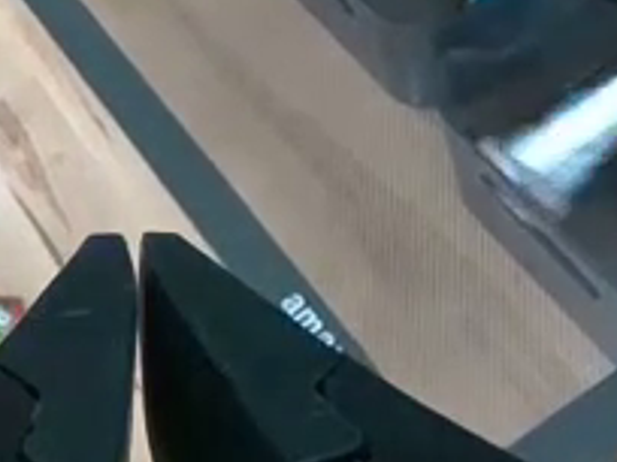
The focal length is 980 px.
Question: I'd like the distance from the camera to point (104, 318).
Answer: 82 mm

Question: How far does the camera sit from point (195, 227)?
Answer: 460 mm

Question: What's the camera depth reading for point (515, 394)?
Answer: 419 mm

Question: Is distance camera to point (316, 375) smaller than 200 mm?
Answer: yes

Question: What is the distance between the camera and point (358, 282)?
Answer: 442 mm

